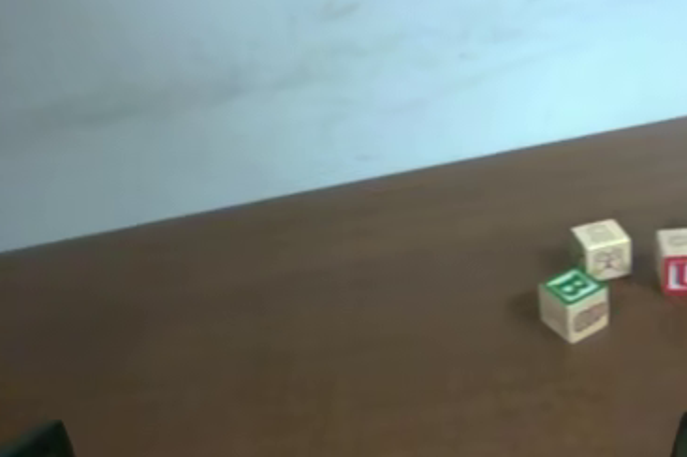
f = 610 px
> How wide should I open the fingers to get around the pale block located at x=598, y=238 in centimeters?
3.5 cm.
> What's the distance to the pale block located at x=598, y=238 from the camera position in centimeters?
41.3 cm.
